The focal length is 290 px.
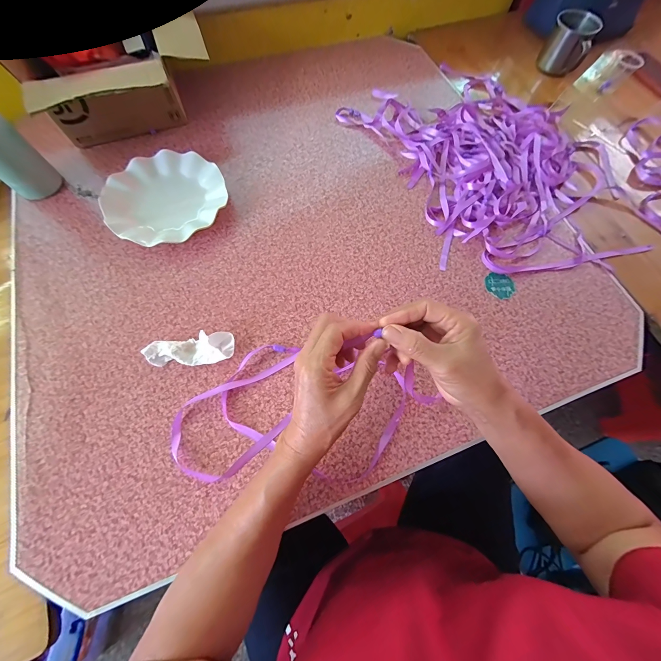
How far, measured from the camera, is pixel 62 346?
378 millimetres

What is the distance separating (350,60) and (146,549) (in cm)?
90.2

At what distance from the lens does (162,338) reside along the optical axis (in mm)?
393

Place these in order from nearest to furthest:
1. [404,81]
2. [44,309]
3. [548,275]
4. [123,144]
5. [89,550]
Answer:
[89,550], [44,309], [548,275], [123,144], [404,81]

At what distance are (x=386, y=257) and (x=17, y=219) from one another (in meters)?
0.576

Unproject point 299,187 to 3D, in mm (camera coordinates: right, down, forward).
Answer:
(-52, -244, 492)

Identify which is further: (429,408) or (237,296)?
(237,296)

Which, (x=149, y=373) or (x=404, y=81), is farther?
(x=404, y=81)

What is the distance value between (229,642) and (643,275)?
703 millimetres

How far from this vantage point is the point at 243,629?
0.907 feet

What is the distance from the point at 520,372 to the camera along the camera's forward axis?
0.389m

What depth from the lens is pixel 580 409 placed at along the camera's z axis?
3.405ft

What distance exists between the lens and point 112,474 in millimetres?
335

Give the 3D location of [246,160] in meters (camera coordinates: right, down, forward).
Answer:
(-0.149, -0.301, 0.510)

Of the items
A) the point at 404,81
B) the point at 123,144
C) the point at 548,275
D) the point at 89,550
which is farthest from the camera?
the point at 404,81

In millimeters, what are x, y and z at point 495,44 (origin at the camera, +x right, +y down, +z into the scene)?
(405, -703, 697)

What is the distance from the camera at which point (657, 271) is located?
1.468ft

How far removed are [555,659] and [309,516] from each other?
220 mm

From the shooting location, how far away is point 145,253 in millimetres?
436

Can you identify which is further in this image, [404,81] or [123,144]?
[404,81]

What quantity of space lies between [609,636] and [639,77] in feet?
3.295

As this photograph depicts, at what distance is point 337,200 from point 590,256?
16.26 inches

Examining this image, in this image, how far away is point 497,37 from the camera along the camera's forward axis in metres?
0.701
